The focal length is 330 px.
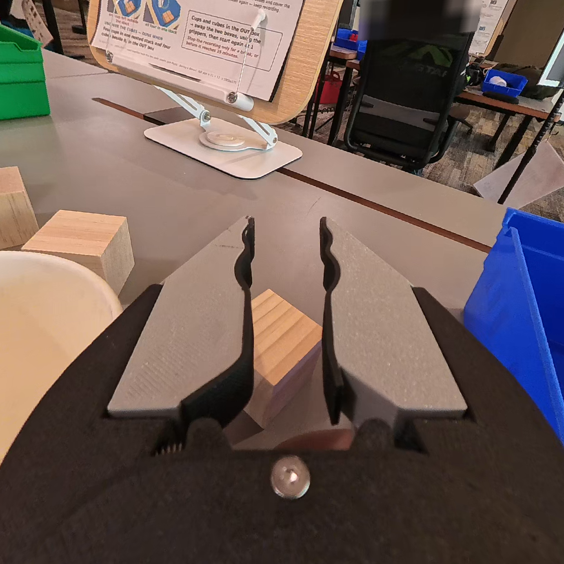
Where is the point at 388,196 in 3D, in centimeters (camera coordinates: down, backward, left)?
(-13.2, -47.4, -16.0)

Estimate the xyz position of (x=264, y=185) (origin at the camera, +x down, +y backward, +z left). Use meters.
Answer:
(-0.137, -0.442, 0.023)

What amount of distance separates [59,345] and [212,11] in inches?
15.39

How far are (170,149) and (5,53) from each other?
0.793ft

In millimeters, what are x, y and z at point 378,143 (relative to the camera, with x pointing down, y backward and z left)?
(-773, -1711, -533)

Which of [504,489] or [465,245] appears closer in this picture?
[504,489]

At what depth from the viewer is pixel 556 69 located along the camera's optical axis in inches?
49.86

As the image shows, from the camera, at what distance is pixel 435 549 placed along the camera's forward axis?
0.151 feet

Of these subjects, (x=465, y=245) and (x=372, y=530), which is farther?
(x=465, y=245)

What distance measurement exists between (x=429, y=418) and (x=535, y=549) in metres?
0.02

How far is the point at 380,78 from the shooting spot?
5.049ft

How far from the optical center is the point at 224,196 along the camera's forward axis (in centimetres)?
40.7

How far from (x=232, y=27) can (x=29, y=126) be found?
1.155ft

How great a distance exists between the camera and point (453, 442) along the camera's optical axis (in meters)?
0.06

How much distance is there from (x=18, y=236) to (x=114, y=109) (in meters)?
0.41

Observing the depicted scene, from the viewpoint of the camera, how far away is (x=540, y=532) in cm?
5.0

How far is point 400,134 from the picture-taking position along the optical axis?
163.5 centimetres

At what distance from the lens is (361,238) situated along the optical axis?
381mm

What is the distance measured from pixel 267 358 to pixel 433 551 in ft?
0.47

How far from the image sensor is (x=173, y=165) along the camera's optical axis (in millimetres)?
450
